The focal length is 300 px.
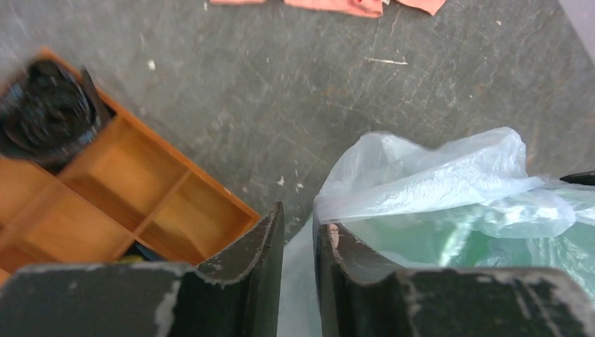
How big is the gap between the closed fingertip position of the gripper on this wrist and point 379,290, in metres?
0.115

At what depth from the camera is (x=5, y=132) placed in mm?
255

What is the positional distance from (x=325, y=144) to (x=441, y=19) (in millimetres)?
279

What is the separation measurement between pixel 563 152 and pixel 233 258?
25.59 inches

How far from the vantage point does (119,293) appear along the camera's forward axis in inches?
1.24

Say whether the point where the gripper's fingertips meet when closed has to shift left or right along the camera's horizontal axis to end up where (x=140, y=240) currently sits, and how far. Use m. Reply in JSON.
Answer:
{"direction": "left", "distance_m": 0.154}

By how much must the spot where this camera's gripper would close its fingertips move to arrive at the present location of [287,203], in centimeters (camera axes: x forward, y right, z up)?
(23.3, -1.7, -2.4)

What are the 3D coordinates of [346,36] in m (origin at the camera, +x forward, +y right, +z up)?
(0.416, 0.061, 0.184)

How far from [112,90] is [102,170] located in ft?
0.293

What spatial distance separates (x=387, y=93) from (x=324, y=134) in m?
0.114

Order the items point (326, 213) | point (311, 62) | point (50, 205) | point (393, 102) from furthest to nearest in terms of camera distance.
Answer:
point (393, 102) → point (311, 62) → point (50, 205) → point (326, 213)

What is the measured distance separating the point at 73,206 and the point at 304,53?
32.0 centimetres

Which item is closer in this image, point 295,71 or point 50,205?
point 50,205

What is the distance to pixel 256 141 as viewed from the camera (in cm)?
37.5

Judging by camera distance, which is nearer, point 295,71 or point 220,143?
point 220,143

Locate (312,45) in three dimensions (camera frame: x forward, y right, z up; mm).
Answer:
(402, 14, 165)

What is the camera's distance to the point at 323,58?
0.405 meters

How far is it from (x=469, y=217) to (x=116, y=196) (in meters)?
0.334

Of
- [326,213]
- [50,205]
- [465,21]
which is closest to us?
[326,213]

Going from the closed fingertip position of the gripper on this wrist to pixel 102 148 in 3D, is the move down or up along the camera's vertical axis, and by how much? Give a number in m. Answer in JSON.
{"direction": "up", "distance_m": 0.040}

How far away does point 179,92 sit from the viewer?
0.353 m

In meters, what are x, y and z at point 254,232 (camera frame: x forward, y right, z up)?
(0.102, -0.016, -0.021)

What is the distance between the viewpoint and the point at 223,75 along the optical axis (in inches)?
14.47

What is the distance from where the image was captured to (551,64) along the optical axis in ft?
1.726

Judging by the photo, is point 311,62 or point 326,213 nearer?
point 326,213

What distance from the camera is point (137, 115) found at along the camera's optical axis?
33.9cm

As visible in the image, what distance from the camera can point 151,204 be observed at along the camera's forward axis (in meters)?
0.335
